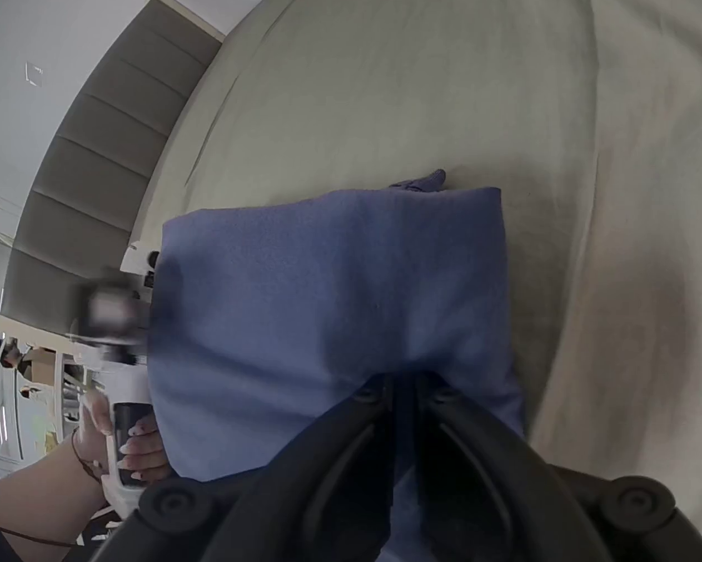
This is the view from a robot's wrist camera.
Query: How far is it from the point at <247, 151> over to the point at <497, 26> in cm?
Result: It comes to 24.6 centimeters.
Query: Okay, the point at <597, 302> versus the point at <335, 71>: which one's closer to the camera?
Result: The point at <597, 302> is nearer the lens.
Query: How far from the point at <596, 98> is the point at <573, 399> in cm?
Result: 12.0 centimeters or so.
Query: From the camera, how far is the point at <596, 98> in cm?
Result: Looks like 8.8 centimeters.
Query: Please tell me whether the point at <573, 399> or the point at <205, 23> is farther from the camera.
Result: The point at <205, 23> is further.
